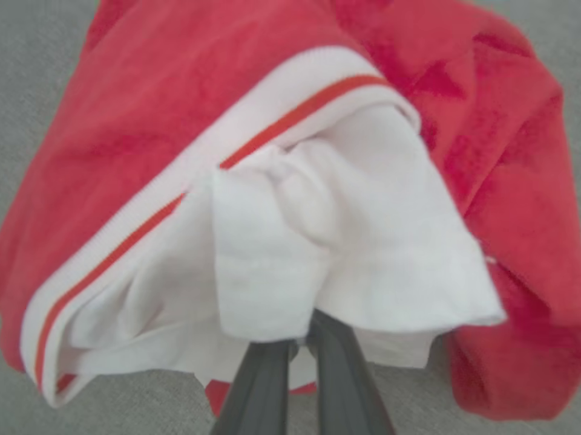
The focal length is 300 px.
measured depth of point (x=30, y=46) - 17.0 cm
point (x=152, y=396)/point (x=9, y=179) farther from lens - point (x=9, y=179)
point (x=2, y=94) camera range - 16.4 cm
